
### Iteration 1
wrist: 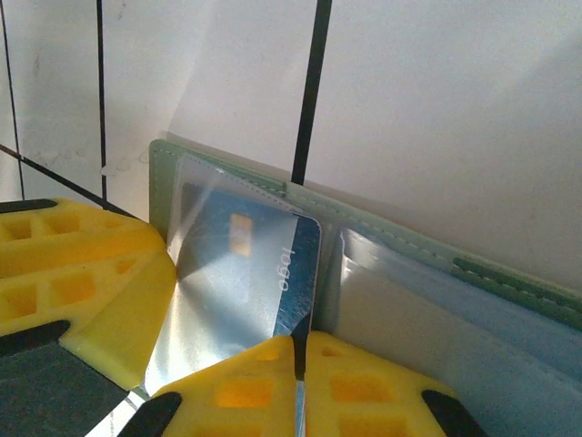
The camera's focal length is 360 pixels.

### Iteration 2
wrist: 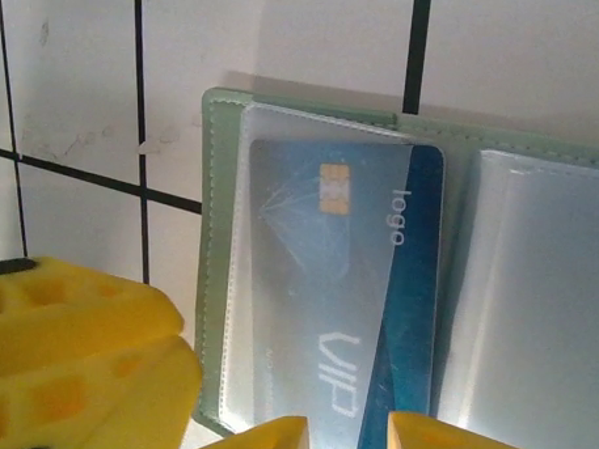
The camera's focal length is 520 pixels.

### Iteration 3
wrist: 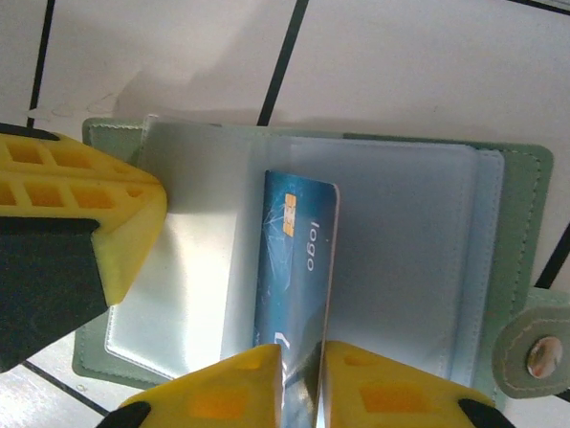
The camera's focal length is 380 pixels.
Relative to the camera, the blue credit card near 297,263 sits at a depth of 10 centimetres.
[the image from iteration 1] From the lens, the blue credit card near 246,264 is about 10 centimetres away.
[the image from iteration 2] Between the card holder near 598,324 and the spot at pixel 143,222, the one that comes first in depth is the card holder near 598,324.
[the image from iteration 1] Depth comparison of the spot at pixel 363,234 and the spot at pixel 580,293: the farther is the spot at pixel 363,234.
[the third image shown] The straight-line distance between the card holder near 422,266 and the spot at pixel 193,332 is 9 centimetres.
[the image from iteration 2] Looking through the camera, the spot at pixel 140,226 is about 19 centimetres away.
